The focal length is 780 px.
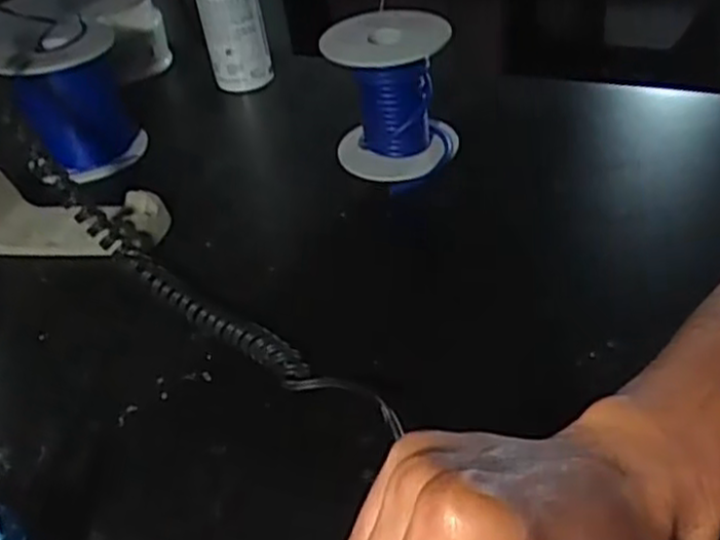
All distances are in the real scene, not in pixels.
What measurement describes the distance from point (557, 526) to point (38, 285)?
15.28 inches

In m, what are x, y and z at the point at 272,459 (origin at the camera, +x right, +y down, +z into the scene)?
(-0.039, 0.086, 0.365)

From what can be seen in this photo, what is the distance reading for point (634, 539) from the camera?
21.3 cm

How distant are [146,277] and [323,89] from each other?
0.26 m

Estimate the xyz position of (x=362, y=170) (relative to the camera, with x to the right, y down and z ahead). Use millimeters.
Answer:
(2, -71, 558)

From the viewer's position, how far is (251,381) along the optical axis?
15.64 inches

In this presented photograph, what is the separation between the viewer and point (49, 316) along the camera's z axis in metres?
0.47

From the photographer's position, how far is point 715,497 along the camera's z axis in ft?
0.79

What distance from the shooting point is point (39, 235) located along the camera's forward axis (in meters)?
0.52

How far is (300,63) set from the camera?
2.279 ft

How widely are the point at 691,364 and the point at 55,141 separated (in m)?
0.47

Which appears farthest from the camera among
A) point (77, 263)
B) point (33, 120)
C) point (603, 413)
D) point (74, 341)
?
point (33, 120)

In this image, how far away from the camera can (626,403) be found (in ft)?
0.87

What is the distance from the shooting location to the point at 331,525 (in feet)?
1.09

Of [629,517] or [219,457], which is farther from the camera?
[219,457]

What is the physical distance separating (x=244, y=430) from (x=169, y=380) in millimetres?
59

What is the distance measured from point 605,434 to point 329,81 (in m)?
0.46

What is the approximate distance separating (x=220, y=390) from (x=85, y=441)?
0.07 metres

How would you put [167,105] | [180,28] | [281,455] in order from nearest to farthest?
[281,455]
[167,105]
[180,28]

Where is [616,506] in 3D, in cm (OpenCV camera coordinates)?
(7.3, 6.7, 22.0)

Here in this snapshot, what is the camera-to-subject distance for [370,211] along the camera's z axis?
1.795 feet

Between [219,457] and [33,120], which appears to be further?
[33,120]

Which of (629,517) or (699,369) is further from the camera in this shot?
(699,369)
